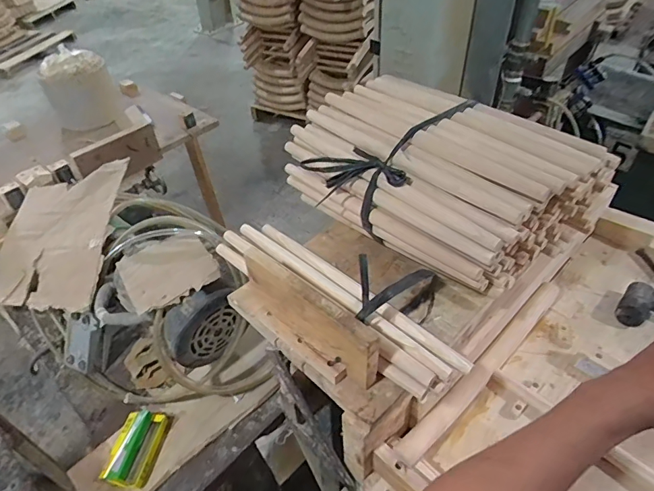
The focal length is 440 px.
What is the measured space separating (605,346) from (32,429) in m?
1.839

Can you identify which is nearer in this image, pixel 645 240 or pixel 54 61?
pixel 645 240

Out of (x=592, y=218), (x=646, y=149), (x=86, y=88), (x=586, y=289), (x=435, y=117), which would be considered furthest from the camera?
(x=86, y=88)

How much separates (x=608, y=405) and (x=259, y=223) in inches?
85.73

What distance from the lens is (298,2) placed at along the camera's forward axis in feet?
8.372

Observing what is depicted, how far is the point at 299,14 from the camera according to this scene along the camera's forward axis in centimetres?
262.4

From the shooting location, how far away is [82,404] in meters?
0.886

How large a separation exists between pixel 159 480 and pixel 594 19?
2625 millimetres

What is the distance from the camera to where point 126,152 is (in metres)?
1.305

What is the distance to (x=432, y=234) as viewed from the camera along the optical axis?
623mm

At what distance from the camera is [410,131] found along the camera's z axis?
2.175 feet

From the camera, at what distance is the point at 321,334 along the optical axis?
0.580 m

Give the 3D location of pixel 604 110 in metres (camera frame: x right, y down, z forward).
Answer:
(1.005, -0.487, 1.587)

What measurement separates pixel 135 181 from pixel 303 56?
1.696 meters

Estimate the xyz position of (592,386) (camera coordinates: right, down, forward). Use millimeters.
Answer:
(214, 113, 353)

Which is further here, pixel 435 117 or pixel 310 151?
pixel 310 151

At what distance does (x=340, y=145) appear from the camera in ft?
2.423

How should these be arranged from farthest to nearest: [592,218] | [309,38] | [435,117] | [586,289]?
[309,38] > [592,218] > [586,289] > [435,117]

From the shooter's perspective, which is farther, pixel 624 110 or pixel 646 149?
pixel 624 110

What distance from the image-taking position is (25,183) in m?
1.208

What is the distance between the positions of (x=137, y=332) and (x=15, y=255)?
0.330 m

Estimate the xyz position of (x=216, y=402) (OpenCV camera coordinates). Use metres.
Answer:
(-0.220, 0.314, 0.874)

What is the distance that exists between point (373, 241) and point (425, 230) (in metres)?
0.151
